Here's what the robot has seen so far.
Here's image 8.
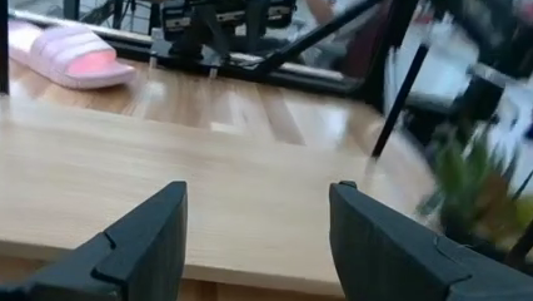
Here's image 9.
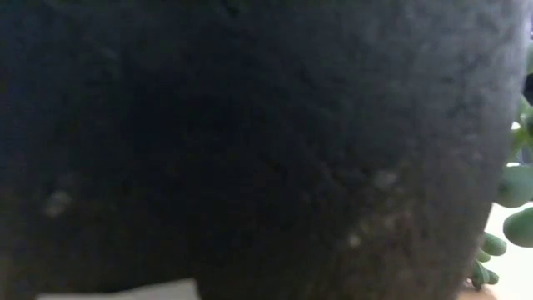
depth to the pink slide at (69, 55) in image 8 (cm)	52.9
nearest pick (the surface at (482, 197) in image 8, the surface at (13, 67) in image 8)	surface at (482, 197) in image 8
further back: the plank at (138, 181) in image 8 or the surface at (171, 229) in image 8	plank at (138, 181) in image 8
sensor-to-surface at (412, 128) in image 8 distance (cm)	83.8
